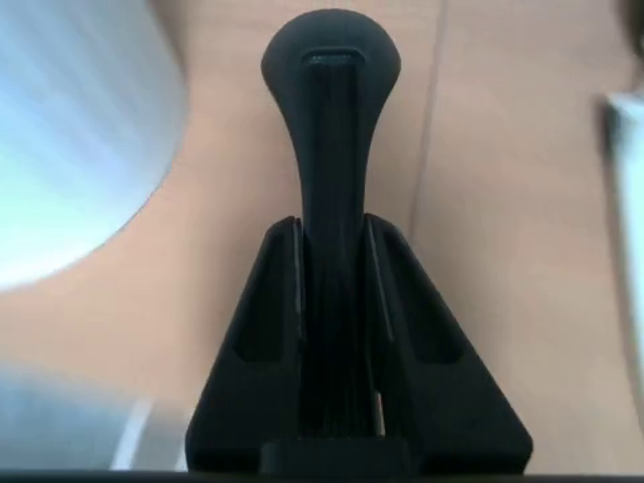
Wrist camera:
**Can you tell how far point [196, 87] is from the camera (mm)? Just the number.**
269

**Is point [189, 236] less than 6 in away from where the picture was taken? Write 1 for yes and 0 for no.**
0

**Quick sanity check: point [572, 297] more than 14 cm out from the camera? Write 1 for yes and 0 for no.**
1

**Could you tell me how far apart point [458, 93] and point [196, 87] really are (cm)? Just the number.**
15.9

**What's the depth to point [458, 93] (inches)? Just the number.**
10.5

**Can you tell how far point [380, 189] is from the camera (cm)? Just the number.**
23.6

